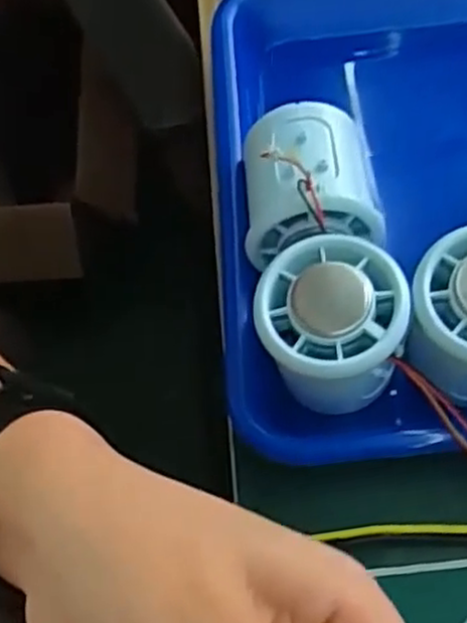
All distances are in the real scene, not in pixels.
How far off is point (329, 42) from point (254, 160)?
0.122 metres

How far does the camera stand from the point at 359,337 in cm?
27.2

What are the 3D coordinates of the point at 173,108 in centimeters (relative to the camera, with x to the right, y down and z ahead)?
(-8.1, -28.5, 115.9)

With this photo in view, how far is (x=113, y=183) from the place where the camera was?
120.5 cm

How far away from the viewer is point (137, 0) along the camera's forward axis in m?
1.078

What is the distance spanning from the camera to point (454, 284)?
272 millimetres

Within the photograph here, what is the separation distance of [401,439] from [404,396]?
0.026 m

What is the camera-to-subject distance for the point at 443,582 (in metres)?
0.285

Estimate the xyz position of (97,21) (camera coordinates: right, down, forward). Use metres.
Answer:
(-0.177, -0.380, 1.108)

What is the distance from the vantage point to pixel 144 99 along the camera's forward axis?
1165 mm

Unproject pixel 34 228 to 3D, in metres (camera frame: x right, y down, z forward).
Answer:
(-0.279, -0.110, 1.142)

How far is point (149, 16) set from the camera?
42.91 inches

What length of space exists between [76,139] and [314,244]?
0.968 m

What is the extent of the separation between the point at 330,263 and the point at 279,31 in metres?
0.169

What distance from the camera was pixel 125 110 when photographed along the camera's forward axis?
118.0 centimetres

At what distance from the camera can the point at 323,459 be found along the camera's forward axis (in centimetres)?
28.4
